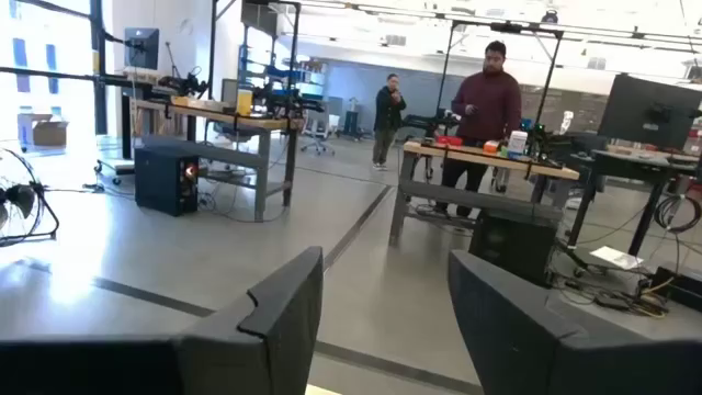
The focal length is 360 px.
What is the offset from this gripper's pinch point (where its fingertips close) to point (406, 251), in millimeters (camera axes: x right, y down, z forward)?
(358, 337, 2381)

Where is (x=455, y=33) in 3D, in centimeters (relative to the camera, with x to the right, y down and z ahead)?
(112.2, -184.1, 388.6)

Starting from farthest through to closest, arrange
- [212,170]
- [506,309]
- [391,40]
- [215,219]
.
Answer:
[391,40] > [212,170] > [215,219] > [506,309]

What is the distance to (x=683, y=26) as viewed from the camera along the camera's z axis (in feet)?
11.629

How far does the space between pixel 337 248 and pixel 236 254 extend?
0.656m

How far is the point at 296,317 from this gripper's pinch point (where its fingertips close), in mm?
42

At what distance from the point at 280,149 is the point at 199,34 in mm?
1249

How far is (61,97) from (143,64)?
1055mm

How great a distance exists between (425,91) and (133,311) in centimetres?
376.7

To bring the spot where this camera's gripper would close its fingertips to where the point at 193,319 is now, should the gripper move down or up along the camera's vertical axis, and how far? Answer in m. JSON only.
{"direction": "down", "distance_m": 0.505}

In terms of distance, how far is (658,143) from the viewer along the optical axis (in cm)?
233.5

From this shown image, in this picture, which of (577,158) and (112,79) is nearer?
(577,158)

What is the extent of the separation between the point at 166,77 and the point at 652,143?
385.6cm

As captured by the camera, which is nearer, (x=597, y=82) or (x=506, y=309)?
(x=506, y=309)

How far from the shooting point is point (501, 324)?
7.6cm

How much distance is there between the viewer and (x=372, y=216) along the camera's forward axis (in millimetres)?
3080

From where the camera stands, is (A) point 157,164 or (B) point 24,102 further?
(B) point 24,102

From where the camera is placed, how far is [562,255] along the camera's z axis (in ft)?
8.546

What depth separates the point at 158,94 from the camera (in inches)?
124.38

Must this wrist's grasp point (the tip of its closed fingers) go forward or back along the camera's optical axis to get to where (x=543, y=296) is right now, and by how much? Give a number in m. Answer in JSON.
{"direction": "back", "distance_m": 0.036}

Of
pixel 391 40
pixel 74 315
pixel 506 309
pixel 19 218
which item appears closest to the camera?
pixel 506 309

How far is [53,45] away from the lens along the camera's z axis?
10.878 feet

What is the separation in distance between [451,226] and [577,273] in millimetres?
998

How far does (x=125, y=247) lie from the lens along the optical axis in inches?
83.18

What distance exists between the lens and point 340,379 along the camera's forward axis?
1345mm

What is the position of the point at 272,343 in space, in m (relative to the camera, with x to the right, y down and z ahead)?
(-0.014, 0.024, 0.060)

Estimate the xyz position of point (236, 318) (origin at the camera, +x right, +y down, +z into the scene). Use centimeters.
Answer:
(-2.1, 2.1, 6.4)
